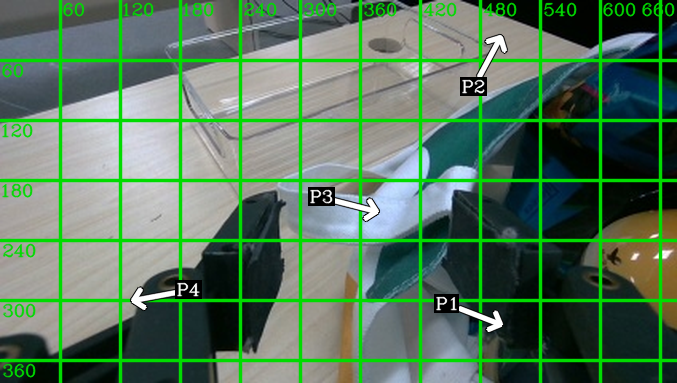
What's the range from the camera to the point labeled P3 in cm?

15.1 cm.

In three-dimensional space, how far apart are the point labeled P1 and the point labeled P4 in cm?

22.5 cm.

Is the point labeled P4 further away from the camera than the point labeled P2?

No.

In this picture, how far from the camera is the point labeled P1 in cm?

7.4 cm.

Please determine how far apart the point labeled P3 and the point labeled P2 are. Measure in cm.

49.7 cm.

